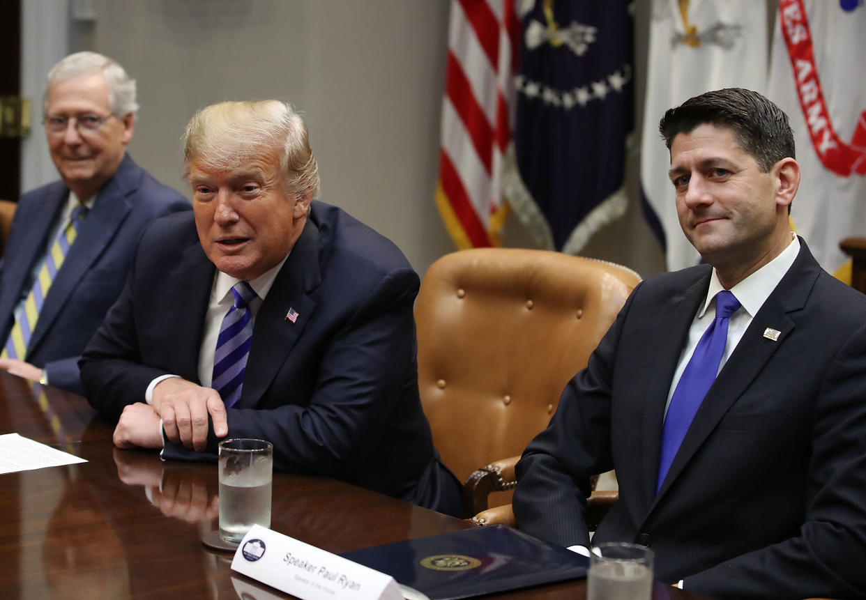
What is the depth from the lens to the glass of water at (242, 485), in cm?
153.4
